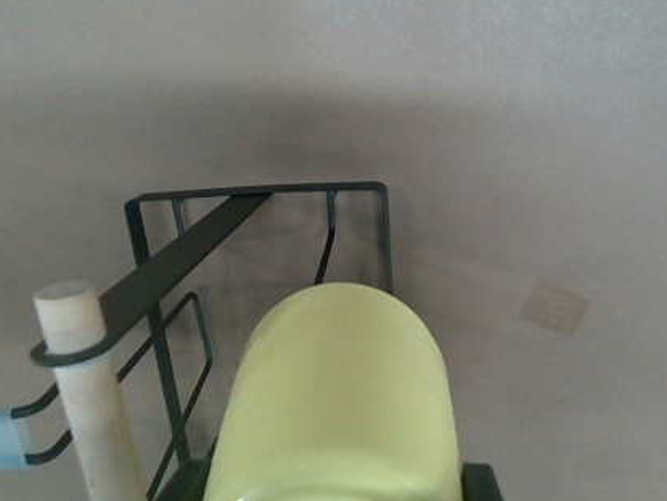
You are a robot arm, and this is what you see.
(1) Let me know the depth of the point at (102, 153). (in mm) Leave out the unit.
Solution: 322
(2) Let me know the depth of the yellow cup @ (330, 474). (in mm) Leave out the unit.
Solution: 127
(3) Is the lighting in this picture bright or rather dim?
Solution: Rather dim
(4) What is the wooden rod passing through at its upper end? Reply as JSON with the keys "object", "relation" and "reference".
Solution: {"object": "wooden rod", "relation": "through", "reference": "looped end of the dark metal rack's arm"}
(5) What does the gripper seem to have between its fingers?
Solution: A pale yellow-green, cup-like object
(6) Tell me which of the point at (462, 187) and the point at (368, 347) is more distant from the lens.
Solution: point at (462, 187)
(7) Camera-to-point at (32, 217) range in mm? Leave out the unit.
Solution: 339
